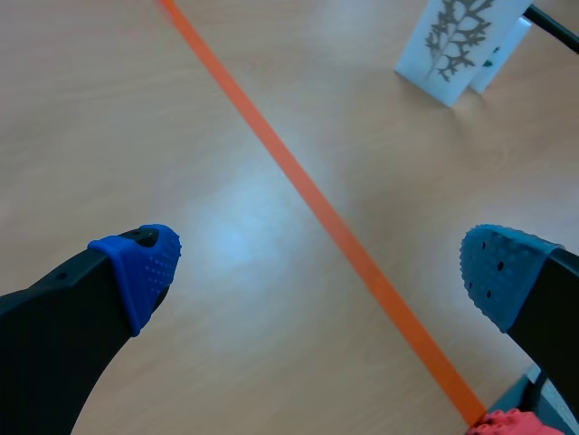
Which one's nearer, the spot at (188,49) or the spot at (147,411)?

spot at (147,411)

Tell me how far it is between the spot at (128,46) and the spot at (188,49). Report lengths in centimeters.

6.3

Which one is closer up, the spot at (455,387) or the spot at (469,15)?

spot at (455,387)

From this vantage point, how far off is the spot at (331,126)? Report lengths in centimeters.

38.0

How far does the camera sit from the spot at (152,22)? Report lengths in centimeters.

41.0

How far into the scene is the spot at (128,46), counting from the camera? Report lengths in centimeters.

38.2

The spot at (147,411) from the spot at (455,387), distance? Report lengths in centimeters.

21.8

